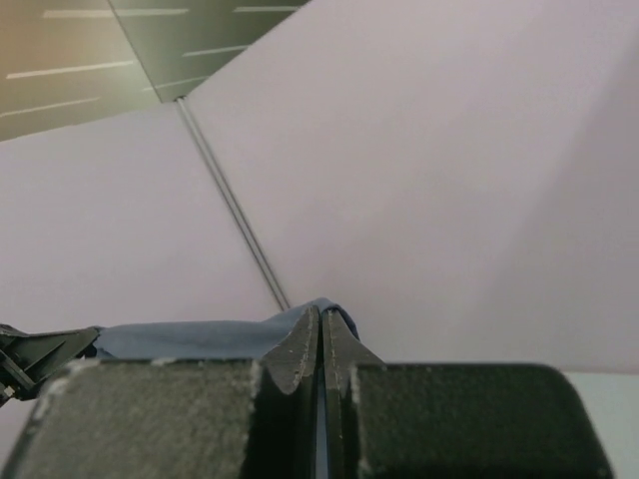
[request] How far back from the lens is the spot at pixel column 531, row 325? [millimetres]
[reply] 885
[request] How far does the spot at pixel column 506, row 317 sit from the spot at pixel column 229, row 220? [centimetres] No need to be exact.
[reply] 77
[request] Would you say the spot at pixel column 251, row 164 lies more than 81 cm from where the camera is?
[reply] yes
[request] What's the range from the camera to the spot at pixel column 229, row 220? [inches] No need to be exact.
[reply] 43
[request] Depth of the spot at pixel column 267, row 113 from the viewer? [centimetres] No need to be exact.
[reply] 96
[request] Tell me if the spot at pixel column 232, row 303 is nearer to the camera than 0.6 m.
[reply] no
